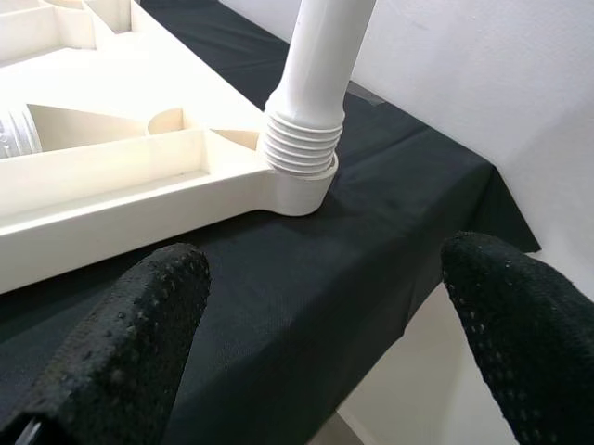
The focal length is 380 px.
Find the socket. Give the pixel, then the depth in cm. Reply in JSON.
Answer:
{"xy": [301, 176], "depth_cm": 24.1}

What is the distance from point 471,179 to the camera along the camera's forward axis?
1.156 ft

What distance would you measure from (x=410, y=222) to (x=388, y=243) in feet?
0.110

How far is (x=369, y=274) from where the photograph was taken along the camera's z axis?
0.250 m

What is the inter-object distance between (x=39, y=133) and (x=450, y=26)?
1.234 ft

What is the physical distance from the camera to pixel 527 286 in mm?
71

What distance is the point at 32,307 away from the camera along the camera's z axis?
0.576 feet

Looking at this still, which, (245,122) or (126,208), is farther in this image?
(245,122)

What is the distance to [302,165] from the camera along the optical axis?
0.237 m

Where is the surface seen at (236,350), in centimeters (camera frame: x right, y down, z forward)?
(-3.1, 6.3, 18.1)

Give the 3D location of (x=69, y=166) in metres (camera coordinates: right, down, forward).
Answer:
(-0.129, -0.030, 0.209)

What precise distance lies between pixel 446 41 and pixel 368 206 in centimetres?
22.6

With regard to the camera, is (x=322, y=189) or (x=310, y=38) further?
(x=322, y=189)

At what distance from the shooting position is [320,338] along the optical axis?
22.0cm

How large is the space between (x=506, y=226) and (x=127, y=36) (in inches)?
17.00

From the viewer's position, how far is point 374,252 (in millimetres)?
257

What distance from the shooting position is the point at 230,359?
178 mm

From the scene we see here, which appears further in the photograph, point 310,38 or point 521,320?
point 310,38
